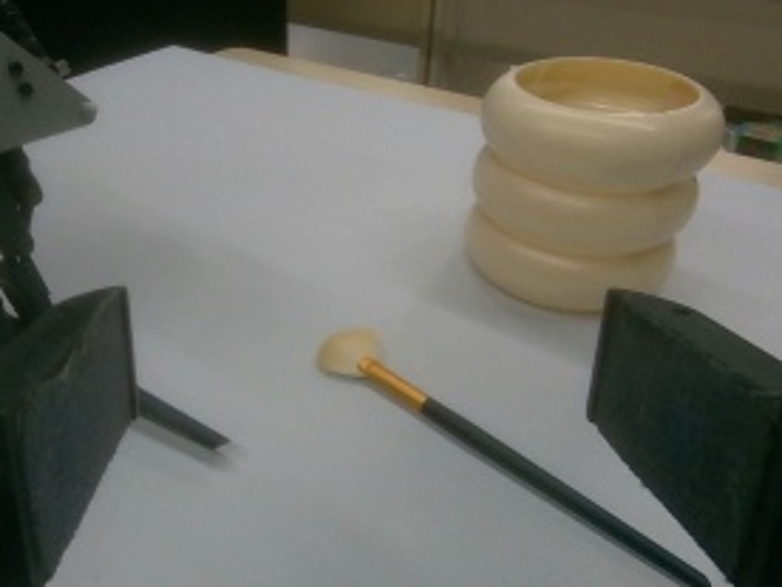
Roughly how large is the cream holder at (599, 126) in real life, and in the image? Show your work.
Physical span: about 13.1 cm
Opposite edges: (574, 309), (611, 59)
Span in the image = sqrt((611 - 574)^2 + (309 - 59)^2) = 253 px
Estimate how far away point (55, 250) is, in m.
0.361
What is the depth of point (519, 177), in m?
0.280
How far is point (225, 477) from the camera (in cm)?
23.2
